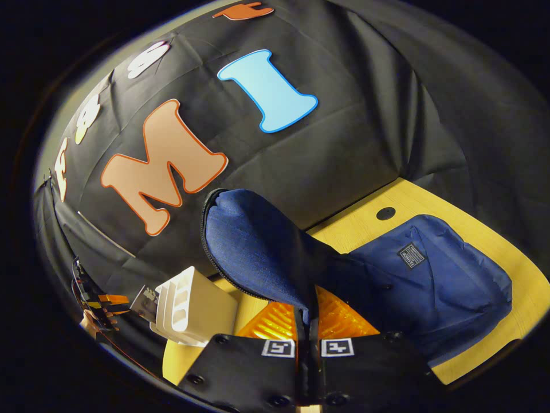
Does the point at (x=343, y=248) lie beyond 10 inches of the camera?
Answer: Yep.
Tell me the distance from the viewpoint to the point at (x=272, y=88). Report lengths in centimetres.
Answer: 38.2 centimetres.
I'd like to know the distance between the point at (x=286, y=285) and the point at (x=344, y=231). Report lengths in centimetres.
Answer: 42.6 centimetres.
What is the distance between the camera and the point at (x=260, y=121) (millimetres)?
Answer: 421 millimetres.
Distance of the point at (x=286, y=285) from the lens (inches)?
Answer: 3.8 inches.
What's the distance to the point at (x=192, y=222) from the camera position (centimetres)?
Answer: 52.3 centimetres.
